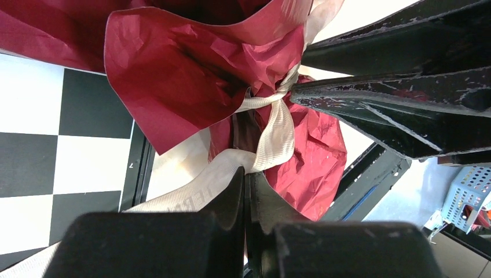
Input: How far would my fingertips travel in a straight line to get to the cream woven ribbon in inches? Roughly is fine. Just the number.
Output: 1
